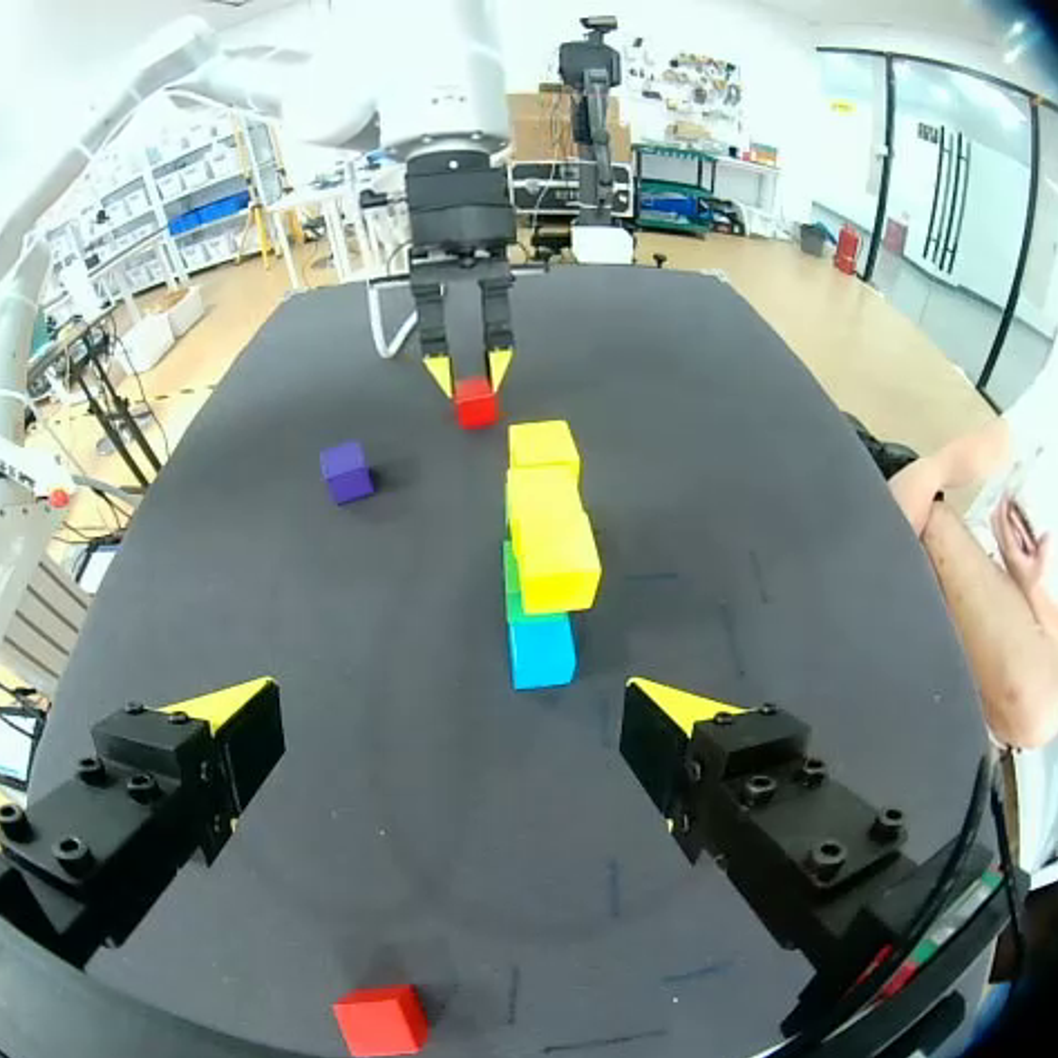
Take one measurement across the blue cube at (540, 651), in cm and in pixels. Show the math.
True span ≈ 3.0 cm
Edges: (511, 653), (574, 649)
Apparent span = √((574 − 511)² + (653 − 649)²) = 63 px
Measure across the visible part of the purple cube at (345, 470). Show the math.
True span ≈ 4.2 cm
Edges: (337, 445), (355, 500)
Apparent span = √((355 − 337)² + (500 − 445)²) = 58 px
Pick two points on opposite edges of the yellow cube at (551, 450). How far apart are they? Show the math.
True span ≈ 3.1 cm
Edges: (511, 450), (575, 450)
Apparent span = 575 − 511 = 64 px
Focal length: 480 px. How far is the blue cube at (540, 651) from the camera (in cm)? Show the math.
Distance = focal length × true span / apparent span = 480 × 3.0 / 63 = 22.9 cm
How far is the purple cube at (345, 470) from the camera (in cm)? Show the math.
Distance = focal length × true span / apparent span = 480 × 4.2 / 58 = 34.8 cm
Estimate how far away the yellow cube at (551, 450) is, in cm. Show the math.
Distance = focal length × true span / apparent span = 480 × 3.1 / 64 = 23.2 cm
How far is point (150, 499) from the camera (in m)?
0.366
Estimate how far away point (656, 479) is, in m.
0.325
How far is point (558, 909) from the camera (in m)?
0.158
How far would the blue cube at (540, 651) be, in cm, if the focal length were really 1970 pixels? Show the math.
Distance = focal length × true span / apparent span = 1970 × 3.0 / 63 = 93.8 cm
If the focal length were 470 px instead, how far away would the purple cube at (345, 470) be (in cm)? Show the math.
Distance = focal length × true span / apparent span = 470 × 4.2 / 58 = 34.0 cm
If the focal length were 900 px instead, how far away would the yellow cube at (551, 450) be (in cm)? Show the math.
Distance = focal length × true span / apparent span = 900 × 3.1 / 64 = 43.6 cm
